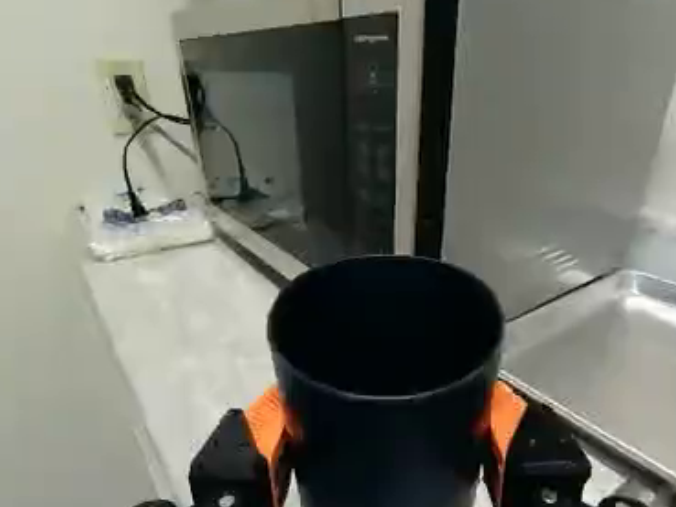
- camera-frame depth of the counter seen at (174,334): 19.6 inches
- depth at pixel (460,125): 11.8 inches
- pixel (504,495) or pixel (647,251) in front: pixel (504,495)
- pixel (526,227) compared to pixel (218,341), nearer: pixel (526,227)
